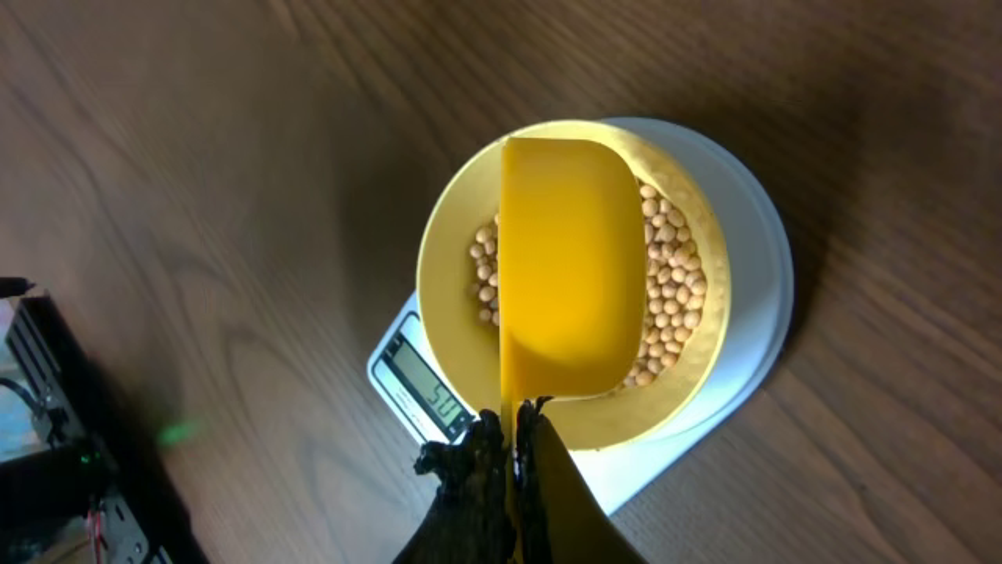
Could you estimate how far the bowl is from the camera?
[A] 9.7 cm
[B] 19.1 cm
B
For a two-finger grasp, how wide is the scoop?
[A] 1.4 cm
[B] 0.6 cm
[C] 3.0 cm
C
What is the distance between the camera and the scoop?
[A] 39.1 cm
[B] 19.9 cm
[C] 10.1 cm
C
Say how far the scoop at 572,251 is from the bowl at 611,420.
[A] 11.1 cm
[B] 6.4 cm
A
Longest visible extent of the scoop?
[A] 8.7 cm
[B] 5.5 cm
B
